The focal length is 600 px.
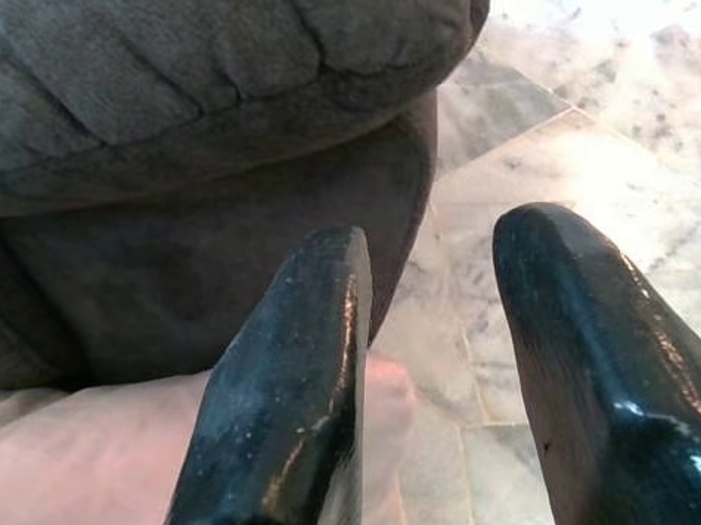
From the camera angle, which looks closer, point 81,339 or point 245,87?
point 245,87

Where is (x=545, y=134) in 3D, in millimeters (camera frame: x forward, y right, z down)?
(872, 291, -191)

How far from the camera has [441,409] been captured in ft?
2.086

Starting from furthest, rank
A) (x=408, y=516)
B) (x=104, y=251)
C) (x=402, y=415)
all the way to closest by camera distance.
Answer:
(x=408, y=516) → (x=402, y=415) → (x=104, y=251)

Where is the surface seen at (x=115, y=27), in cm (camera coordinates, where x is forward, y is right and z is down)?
(15.8, -6.4, -6.4)

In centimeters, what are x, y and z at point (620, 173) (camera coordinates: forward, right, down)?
(83.7, 38.6, -12.8)

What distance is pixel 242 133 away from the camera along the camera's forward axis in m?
0.179

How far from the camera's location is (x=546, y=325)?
0.235 feet

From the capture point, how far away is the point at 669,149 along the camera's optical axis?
0.868m

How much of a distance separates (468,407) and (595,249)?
1.943 feet

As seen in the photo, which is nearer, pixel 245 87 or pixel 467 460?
pixel 245 87

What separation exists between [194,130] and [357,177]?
0.082 m

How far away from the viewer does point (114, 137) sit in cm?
17.5

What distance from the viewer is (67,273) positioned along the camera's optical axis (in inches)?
12.61

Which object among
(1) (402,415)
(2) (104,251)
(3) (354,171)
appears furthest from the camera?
(1) (402,415)

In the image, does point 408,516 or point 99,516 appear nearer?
point 99,516

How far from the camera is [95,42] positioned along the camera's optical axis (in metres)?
0.160

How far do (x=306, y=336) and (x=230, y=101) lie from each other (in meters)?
0.122

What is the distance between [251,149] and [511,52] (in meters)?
0.905

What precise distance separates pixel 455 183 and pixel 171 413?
566 mm

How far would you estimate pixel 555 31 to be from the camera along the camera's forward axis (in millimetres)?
1018

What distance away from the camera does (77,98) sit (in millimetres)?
168

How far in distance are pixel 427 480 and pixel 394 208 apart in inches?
16.16
